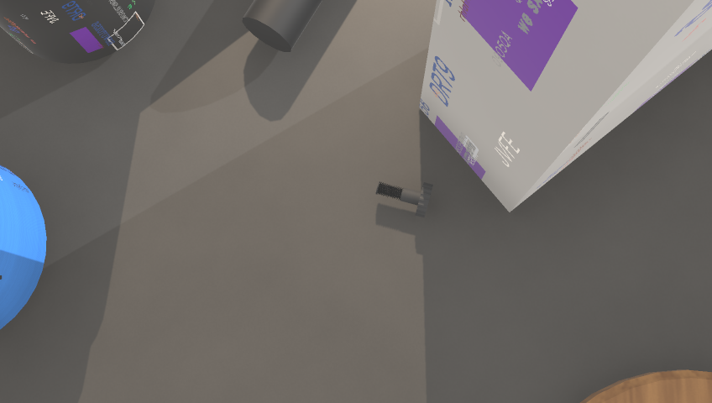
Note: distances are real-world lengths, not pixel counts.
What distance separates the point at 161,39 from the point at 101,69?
30 millimetres

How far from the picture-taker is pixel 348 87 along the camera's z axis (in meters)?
0.345

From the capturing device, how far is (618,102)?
0.735 feet

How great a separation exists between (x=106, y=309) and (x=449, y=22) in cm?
18.8

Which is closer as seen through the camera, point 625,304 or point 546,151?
point 546,151

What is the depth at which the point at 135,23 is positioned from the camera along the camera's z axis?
340 millimetres

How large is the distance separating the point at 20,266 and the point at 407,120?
0.557ft

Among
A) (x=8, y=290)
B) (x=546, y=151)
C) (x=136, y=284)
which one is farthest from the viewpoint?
(x=136, y=284)

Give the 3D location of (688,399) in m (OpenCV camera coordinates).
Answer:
(0.129, 0.076, 0.300)

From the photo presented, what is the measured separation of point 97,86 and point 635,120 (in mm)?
238

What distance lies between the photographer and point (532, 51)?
0.207 m

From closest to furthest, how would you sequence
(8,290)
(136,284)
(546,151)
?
(546,151), (8,290), (136,284)

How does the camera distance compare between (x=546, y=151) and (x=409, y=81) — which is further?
(x=409, y=81)

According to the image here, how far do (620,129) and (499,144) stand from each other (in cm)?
8.4

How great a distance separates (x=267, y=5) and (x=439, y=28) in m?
0.099

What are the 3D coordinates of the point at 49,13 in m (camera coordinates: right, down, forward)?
(-0.117, -0.072, 0.298)

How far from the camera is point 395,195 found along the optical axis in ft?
1.069

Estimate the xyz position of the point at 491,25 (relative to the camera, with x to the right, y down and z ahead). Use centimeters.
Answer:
(3.8, -4.9, 21.9)

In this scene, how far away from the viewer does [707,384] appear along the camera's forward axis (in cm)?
30.1

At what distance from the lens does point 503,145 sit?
279 mm

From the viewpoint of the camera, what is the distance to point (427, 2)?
35.2 cm

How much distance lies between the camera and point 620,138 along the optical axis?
13.26 inches
